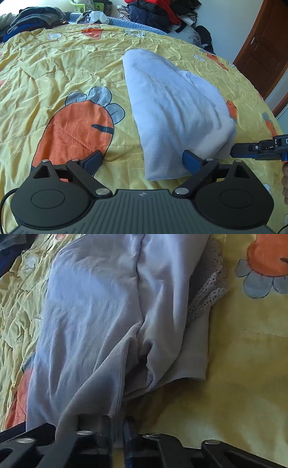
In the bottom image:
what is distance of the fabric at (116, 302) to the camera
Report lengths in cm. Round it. 22 cm
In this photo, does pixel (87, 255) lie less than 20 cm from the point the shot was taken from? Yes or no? No
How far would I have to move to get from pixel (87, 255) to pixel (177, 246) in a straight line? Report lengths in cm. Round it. 13 cm
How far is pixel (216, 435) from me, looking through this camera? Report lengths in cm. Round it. 14 cm
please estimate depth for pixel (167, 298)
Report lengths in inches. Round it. 7 in
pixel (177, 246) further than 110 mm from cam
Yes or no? Yes
